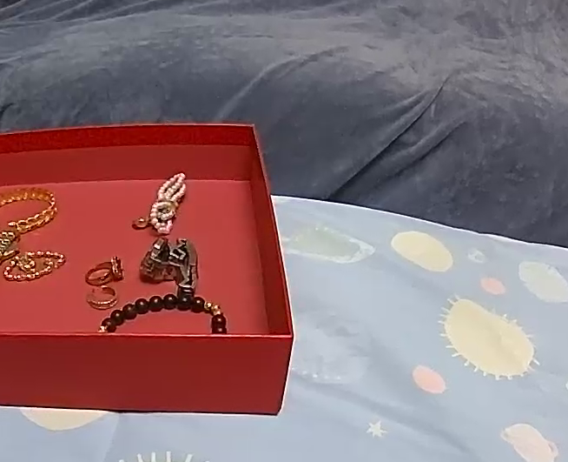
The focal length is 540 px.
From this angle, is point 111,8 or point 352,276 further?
point 111,8

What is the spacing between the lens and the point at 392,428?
0.802 feet

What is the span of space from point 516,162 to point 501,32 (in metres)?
0.42

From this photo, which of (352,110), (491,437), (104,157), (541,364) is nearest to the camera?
(491,437)

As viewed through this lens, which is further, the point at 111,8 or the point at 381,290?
the point at 111,8

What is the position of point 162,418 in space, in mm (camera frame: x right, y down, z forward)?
(-55, 86, 229)

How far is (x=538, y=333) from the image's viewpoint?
0.33 metres

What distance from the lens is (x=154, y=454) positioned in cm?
21.2

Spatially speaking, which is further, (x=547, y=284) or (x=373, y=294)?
(x=547, y=284)

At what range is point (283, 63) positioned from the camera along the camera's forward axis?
80.9 centimetres

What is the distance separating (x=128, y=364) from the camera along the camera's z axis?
0.21 m

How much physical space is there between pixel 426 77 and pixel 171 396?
0.77 meters

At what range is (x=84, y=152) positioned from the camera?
0.41 m

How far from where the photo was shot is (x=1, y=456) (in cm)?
19.7

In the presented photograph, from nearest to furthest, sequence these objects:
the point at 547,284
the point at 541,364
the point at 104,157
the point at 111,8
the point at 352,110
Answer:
the point at 541,364
the point at 547,284
the point at 104,157
the point at 352,110
the point at 111,8

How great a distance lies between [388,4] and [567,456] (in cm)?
104.6

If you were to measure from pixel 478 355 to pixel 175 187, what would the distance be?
236 millimetres

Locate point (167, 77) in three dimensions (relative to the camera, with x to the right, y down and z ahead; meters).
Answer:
(-0.165, -0.238, 0.785)

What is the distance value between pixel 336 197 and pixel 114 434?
2.151ft

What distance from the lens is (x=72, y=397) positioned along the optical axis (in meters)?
0.22

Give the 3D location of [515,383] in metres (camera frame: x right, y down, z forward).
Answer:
(0.138, 0.078, 0.283)

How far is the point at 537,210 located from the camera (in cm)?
84.3

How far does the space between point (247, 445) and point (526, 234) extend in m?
0.77
